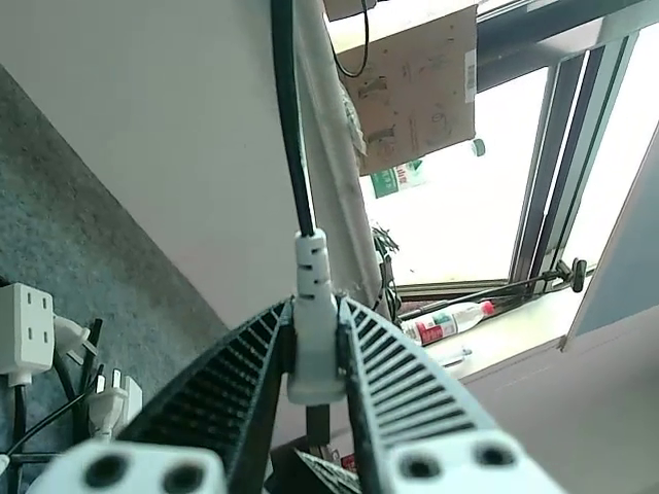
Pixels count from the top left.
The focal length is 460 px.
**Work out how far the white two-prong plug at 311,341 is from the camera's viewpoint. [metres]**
about 0.119 m

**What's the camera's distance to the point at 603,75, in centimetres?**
about 77.7 cm

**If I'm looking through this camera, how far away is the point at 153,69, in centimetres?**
about 42.3 cm

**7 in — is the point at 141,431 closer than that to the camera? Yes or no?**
yes

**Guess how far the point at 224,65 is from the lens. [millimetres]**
about 436 mm

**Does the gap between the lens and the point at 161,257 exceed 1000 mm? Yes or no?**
no

